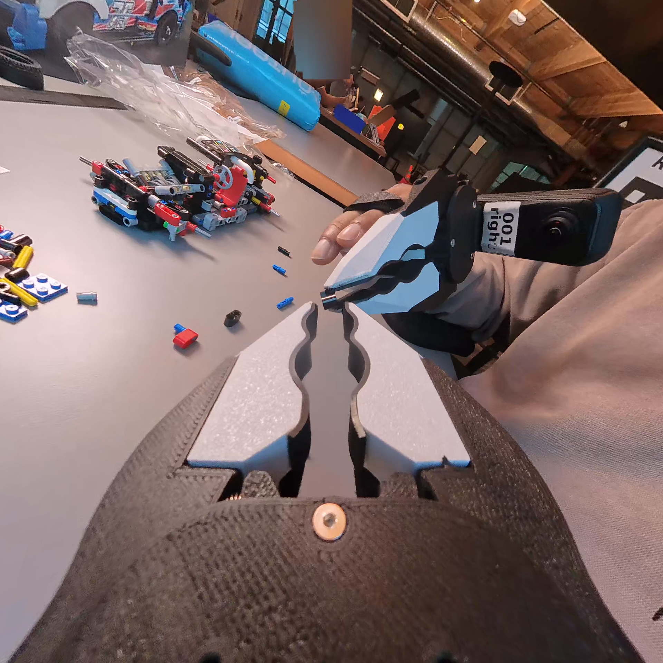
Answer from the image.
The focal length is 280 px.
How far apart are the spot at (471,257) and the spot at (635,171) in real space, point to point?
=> 63cm
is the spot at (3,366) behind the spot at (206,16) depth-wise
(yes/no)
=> no
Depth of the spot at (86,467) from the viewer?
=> 12cm
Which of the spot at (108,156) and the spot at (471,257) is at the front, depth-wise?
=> the spot at (471,257)
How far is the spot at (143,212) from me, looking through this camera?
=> 25cm
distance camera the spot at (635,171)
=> 55cm
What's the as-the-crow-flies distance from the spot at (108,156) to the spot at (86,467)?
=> 35cm
